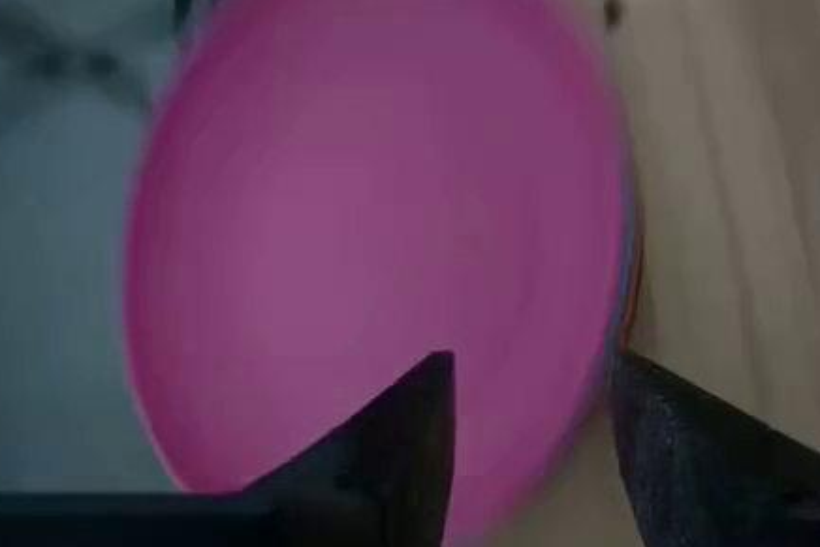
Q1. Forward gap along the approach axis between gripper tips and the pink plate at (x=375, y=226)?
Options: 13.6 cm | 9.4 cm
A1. 9.4 cm

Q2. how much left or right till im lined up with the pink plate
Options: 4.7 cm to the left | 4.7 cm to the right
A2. 4.7 cm to the left

